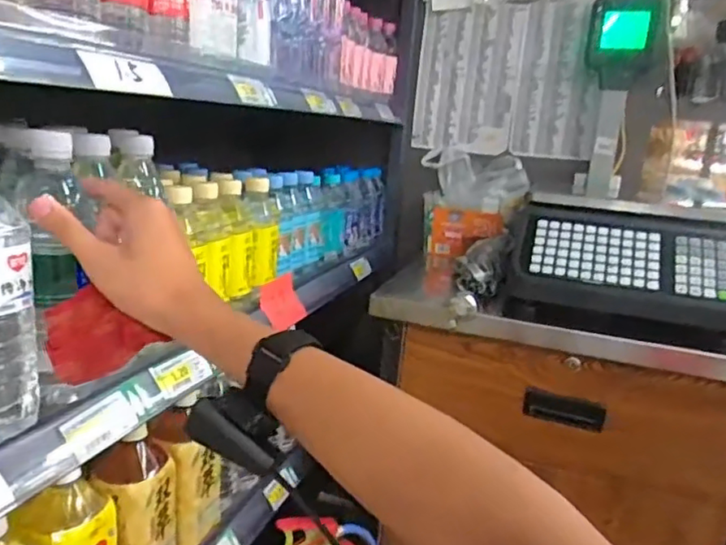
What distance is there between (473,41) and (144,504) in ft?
3.605

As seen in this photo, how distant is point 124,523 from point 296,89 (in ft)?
1.882

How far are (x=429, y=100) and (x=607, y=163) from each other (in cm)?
39.3

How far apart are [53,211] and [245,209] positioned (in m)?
0.344

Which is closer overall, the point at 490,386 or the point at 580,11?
the point at 490,386

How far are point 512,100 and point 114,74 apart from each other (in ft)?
3.226

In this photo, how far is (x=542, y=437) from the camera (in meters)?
0.913

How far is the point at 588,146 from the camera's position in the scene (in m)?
1.240

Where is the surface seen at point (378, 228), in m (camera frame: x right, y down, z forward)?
(0.034, -0.095, 1.331)

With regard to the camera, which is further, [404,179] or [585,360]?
[404,179]

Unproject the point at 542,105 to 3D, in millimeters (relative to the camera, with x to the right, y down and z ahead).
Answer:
(375, -348, 1299)

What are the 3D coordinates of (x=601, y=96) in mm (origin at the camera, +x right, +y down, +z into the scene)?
(474, -350, 1239)

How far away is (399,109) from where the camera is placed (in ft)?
4.407

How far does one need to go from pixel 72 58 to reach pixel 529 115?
105.1 cm

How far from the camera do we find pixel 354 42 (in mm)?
1098

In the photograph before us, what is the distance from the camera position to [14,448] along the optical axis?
0.449 m

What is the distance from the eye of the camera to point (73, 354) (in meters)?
0.456

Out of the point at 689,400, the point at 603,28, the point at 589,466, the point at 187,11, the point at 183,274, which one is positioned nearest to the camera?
the point at 183,274

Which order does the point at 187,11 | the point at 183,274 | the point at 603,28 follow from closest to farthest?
the point at 183,274 < the point at 187,11 < the point at 603,28

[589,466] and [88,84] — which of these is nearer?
[88,84]

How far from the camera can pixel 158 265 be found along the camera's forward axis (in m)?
0.449

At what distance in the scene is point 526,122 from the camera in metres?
1.315

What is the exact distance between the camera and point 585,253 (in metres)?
0.877
